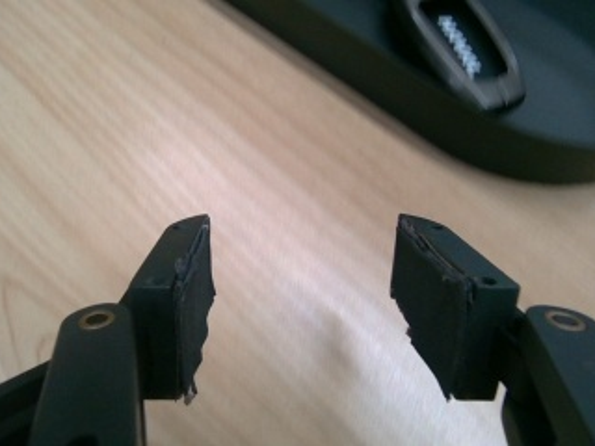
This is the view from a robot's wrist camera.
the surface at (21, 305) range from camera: 14.1 cm
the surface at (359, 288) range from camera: 15.4 cm
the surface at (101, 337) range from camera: 6.0 cm
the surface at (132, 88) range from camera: 18.9 cm
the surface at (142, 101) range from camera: 18.5 cm
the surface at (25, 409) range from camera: 5.7 cm
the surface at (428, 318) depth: 8.6 cm
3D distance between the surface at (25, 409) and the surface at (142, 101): 15.8 cm
